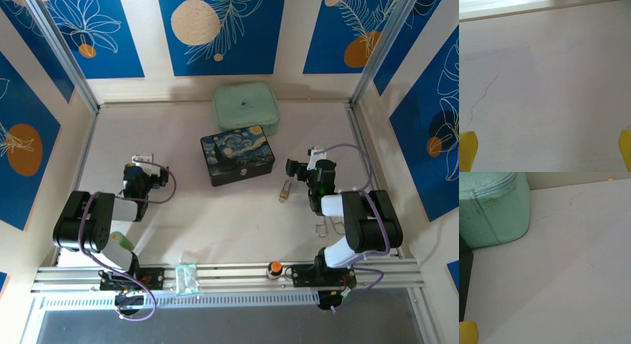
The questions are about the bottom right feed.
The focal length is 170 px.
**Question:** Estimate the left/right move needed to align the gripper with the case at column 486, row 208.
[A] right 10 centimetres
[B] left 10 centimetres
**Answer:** B

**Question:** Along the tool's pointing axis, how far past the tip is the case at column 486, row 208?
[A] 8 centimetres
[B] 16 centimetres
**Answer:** B

